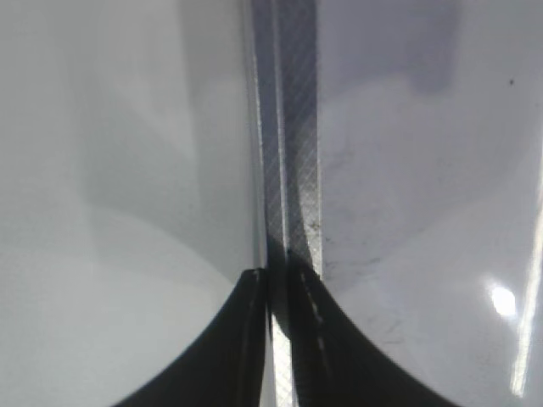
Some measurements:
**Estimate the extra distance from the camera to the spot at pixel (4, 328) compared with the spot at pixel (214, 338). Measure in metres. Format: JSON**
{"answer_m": 0.032}

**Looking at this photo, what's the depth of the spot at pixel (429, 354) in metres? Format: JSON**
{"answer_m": 0.136}

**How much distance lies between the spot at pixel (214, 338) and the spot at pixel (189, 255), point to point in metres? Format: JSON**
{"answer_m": 0.038}

